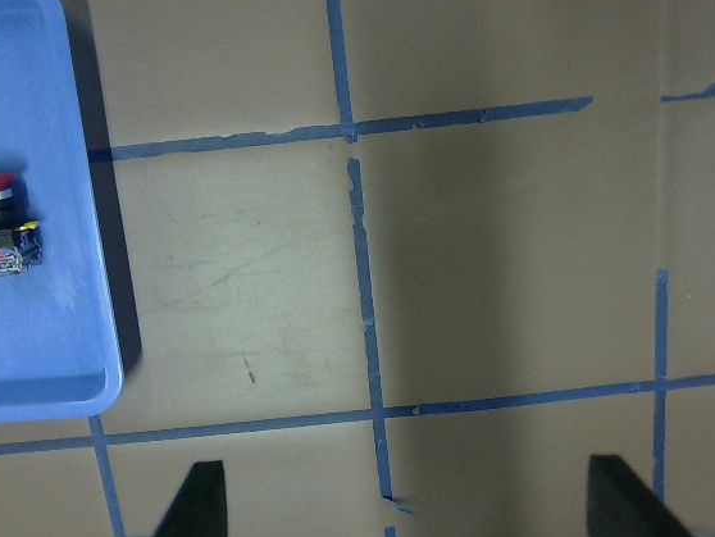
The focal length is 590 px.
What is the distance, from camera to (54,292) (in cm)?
47.4

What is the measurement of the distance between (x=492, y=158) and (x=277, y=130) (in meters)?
0.165

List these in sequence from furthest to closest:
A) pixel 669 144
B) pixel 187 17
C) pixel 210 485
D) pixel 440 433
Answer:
pixel 440 433
pixel 669 144
pixel 187 17
pixel 210 485

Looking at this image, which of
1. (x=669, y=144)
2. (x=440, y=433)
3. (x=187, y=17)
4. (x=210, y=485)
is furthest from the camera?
(x=440, y=433)

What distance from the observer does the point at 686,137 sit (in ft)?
1.482

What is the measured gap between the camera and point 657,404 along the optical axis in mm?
510

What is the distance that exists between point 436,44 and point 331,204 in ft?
0.463

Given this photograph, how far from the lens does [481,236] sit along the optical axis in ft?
1.539

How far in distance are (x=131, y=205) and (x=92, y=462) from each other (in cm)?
22.9

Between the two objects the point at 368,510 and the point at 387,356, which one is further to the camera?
the point at 368,510

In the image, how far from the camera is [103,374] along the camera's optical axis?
0.487 m

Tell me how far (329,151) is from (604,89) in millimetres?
210

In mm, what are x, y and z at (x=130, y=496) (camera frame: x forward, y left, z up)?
(524, 200, -200)

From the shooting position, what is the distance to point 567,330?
1.610ft

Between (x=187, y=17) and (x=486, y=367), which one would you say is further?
(x=486, y=367)

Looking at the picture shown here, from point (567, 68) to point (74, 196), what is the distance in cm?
38.3

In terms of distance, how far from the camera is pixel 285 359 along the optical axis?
494mm

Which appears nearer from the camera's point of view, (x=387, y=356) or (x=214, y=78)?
(x=214, y=78)

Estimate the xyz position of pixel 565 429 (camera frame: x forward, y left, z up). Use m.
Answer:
(0.514, -0.179, -0.139)

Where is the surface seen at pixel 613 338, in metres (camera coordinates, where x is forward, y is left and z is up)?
(0.494, -0.211, -0.058)

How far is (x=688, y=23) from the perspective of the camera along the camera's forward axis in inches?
16.96

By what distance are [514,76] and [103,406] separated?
1.327 feet

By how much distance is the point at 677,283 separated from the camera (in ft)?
1.581
